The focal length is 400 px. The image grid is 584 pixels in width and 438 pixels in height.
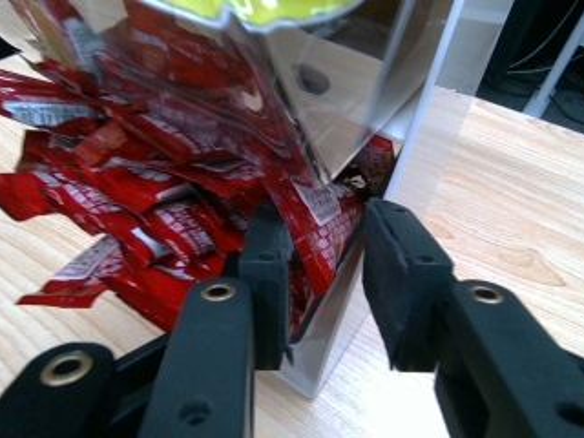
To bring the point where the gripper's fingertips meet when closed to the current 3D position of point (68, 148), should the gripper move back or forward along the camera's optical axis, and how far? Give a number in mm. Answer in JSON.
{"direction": "forward", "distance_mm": 37}

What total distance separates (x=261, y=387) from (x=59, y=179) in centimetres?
12.4

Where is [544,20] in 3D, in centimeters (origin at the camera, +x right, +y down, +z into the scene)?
(96.5, -75.6, 149.3)

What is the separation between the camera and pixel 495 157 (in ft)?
1.00

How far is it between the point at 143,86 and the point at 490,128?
1.028 ft

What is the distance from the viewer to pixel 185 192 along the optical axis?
0.427 feet

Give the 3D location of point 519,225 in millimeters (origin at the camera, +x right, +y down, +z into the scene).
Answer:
(150, 4, 260)

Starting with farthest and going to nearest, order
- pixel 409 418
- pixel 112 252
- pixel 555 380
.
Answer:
pixel 409 418 > pixel 112 252 > pixel 555 380

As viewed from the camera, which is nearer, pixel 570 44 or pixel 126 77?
pixel 126 77

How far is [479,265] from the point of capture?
0.778 feet

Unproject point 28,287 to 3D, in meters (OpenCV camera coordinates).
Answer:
(-0.145, 0.038, 0.218)

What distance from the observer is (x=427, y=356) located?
8.0cm

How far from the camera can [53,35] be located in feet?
0.35

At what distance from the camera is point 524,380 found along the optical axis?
52 mm

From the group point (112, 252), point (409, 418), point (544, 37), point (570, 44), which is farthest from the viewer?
point (544, 37)

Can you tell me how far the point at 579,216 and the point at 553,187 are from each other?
2.9cm

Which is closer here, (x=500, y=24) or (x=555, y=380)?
(x=555, y=380)

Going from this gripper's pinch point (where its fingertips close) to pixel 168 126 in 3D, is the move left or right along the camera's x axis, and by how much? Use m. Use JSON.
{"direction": "left", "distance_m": 0.041}

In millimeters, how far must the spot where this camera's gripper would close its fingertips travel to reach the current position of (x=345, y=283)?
21

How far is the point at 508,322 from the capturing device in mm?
64

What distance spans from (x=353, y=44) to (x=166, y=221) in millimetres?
76

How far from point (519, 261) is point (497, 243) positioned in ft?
0.05

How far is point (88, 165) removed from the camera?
0.392 feet

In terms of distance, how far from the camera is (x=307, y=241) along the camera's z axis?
0.08m

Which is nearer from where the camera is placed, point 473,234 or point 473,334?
point 473,334

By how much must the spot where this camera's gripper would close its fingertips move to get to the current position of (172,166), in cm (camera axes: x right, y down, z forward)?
(-4.4, -2.2, 0.3)

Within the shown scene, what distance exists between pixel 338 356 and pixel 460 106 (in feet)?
0.40
